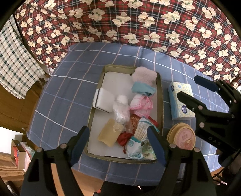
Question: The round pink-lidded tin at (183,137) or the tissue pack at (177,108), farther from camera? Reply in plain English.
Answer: Checking the round pink-lidded tin at (183,137) against the tissue pack at (177,108), the farther from the camera turns out to be the tissue pack.

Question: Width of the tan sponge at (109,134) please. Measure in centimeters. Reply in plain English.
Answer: The tan sponge at (109,134) measures 4.2 cm across.

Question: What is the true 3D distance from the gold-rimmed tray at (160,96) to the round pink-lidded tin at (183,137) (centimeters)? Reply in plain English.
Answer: The direct distance between the gold-rimmed tray at (160,96) and the round pink-lidded tin at (183,137) works out to 14.7 cm.

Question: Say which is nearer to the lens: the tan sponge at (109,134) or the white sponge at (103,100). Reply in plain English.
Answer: Checking the tan sponge at (109,134) against the white sponge at (103,100), the one with less depth is the tan sponge.

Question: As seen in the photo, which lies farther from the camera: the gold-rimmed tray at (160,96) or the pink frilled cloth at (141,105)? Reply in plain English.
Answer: Of the gold-rimmed tray at (160,96) and the pink frilled cloth at (141,105), the more remote from the camera is the gold-rimmed tray.

